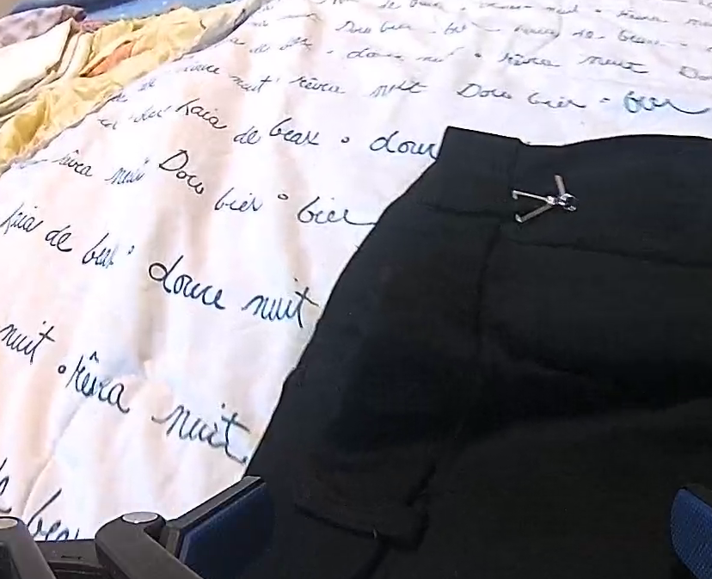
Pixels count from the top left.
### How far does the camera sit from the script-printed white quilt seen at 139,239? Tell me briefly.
That's 32.7 cm.

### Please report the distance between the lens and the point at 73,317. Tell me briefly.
Approximately 29.9 cm.

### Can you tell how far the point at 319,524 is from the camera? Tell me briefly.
19.2 cm, roughly.

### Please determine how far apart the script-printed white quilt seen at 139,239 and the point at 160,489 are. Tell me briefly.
approx 15.2 cm

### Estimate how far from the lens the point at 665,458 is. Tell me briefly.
It's 17.6 cm away.

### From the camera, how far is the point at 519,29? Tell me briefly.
About 48.6 cm from the camera.

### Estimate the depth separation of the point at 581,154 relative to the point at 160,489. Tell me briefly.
Roughly 9.5 cm farther from the camera.

